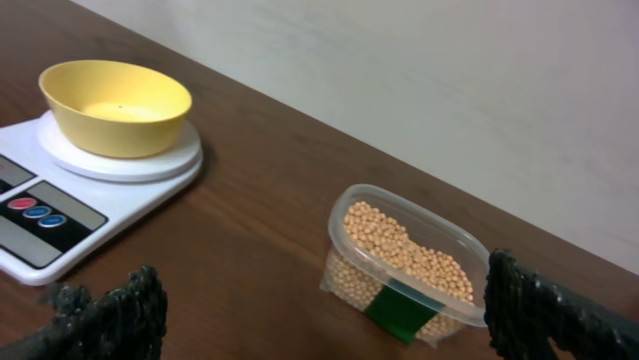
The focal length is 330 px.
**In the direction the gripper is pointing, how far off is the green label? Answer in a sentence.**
Depth-wise, along the approach, the green label lies in front of the fingers by 124 millimeters.

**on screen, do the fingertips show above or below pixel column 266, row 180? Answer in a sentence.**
The fingertips appear below pixel column 266, row 180 in the 2D image.

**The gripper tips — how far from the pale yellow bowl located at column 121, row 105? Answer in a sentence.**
The pale yellow bowl is located 340 millimeters from the end effector's fingertips.

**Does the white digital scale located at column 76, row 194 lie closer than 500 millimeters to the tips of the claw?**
yes

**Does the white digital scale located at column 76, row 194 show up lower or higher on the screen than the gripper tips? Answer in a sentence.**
In the photo, the white digital scale located at column 76, row 194 appears higher than the gripper tips.

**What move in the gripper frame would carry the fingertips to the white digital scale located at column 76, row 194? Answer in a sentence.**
Using the gripper's own axes, the move from the fingertips to the white digital scale located at column 76, row 194 is 197 millimeters left, 49 millimeters down and 159 millimeters forward.

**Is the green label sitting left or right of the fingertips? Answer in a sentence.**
Relative to the gripper, the green label is on the right.

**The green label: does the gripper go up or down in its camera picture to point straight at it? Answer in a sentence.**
In the gripper's camera frame, the direction toward the green label is down.

